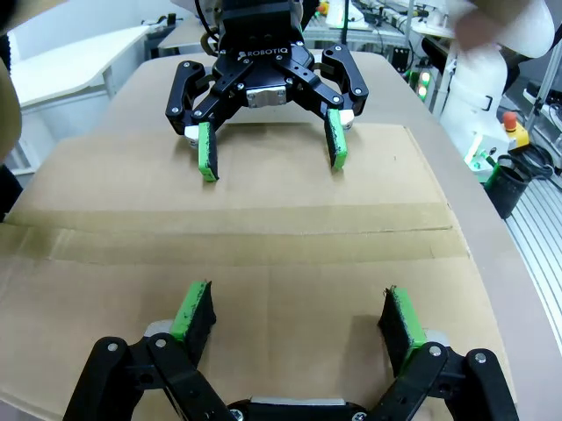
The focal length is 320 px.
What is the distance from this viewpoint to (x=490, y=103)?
0.502 metres

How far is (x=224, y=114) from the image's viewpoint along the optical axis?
0.238 m

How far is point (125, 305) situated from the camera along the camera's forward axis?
150 mm

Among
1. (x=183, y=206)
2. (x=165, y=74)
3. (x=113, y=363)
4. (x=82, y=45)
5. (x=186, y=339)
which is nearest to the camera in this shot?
(x=113, y=363)

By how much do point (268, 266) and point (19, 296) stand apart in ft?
0.527

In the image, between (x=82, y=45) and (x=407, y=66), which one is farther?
(x=407, y=66)

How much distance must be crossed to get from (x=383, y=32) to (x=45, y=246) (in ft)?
5.343

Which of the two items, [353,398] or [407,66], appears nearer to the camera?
[353,398]

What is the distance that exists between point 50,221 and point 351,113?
0.236 m

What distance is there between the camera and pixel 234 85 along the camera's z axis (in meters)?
0.221

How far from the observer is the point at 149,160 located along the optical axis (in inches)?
9.50

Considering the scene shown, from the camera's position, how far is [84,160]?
0.804ft

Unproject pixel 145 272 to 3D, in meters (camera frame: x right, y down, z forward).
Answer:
(-0.078, 0.033, 0.170)

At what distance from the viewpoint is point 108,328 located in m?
0.140

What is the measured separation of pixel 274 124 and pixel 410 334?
0.216 metres

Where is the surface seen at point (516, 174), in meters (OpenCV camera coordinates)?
(0.465, -0.082, 0.502)

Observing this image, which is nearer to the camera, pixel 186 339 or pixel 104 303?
pixel 186 339

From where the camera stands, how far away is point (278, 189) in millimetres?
214

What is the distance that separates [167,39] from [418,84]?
5.097 ft

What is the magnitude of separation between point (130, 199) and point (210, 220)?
6.7cm

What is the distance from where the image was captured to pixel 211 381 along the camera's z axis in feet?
0.407

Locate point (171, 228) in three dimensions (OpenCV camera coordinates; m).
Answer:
(-0.069, 0.008, 0.192)

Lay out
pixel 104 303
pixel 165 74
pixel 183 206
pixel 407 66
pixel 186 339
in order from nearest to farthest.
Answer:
pixel 186 339
pixel 104 303
pixel 183 206
pixel 165 74
pixel 407 66
